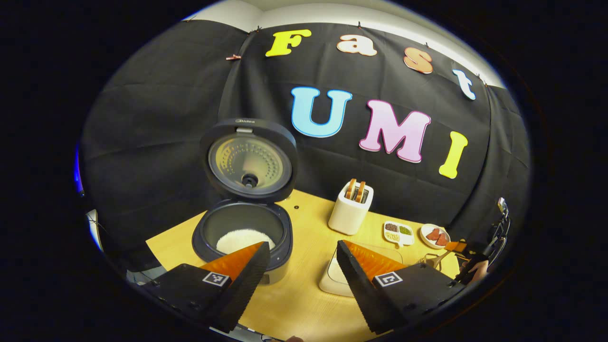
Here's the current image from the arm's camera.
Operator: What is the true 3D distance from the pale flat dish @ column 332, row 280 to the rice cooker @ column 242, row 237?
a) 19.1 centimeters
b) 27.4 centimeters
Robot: b
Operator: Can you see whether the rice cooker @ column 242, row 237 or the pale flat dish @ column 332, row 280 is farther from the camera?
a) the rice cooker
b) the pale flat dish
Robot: a
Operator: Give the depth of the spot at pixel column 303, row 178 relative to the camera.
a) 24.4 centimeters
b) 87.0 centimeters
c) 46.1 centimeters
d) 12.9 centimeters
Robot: b
